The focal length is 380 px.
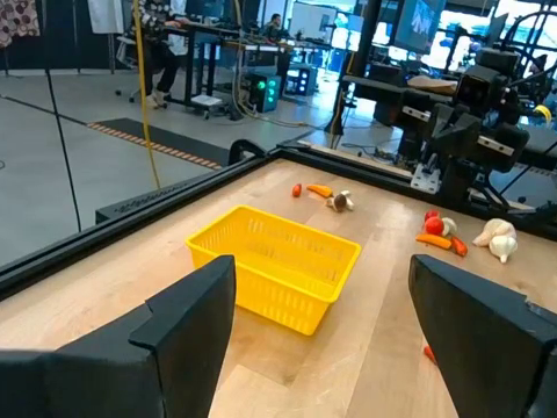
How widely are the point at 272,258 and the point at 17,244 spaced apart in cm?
175.2

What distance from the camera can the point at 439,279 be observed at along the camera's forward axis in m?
0.088

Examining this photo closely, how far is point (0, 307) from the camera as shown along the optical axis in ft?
1.064

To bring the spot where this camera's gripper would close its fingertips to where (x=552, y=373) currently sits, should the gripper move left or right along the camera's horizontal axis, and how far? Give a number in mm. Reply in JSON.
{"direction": "right", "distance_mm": 29}

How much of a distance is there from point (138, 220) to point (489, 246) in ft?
1.713

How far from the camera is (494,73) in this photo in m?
0.529

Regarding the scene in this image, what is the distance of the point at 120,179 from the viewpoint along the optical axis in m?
2.498

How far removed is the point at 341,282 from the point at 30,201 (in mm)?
2257

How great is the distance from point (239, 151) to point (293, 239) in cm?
38.7

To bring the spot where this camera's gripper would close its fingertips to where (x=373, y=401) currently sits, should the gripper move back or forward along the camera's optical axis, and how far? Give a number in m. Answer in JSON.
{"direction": "forward", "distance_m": 0.186}

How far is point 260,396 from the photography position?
285 mm

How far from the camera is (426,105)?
57.1 centimetres

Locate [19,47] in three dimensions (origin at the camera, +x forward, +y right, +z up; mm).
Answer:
(4405, -2999, 1873)

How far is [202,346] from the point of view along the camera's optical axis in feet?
0.256

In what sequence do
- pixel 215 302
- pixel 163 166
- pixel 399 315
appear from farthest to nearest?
1. pixel 163 166
2. pixel 399 315
3. pixel 215 302

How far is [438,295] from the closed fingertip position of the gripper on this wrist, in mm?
32

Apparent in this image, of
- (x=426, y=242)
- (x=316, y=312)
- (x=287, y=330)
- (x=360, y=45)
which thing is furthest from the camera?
(x=360, y=45)

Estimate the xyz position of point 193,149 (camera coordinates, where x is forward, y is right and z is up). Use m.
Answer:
(3.245, -0.728, 0.511)

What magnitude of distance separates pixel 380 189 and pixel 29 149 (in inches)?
111.56

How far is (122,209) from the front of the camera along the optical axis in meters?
1.038

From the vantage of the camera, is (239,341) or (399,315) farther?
(399,315)

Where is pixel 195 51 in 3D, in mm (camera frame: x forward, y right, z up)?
(4328, -946, 1798)

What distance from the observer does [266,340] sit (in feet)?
1.103

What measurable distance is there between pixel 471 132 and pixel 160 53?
415.3 centimetres

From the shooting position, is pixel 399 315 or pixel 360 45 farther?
pixel 360 45

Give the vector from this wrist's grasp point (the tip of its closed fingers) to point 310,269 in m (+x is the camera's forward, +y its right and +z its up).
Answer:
(0.319, 0.024, -0.049)

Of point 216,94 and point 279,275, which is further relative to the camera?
point 216,94
